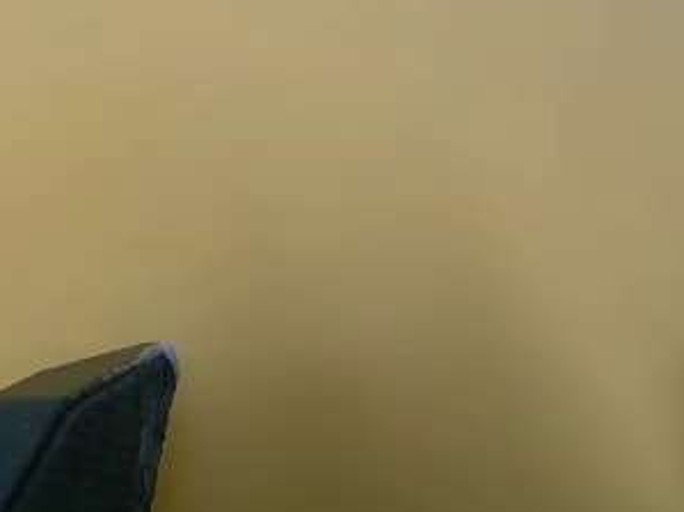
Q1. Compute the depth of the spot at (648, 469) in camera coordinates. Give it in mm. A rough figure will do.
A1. approx. 123 millimetres

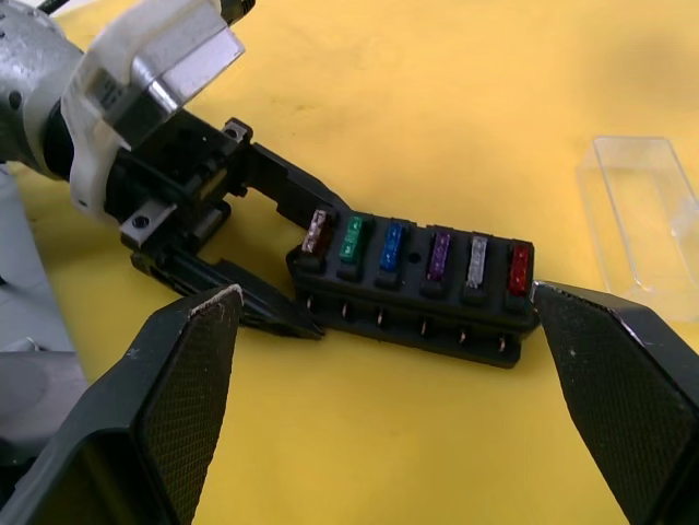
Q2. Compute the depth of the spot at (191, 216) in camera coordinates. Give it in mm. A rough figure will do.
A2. approx. 178 millimetres

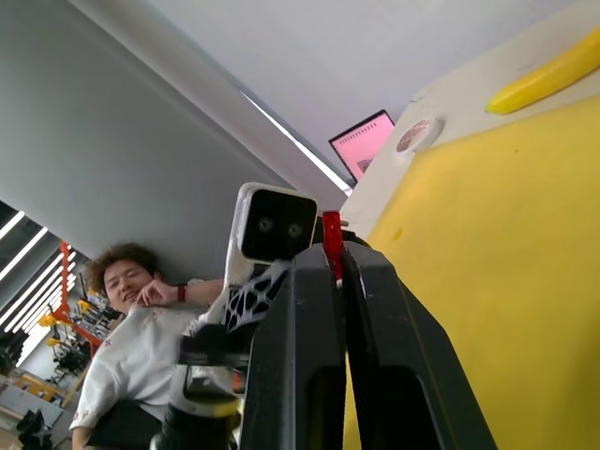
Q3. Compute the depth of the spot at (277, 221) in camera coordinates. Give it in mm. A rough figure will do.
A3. approx. 218 millimetres

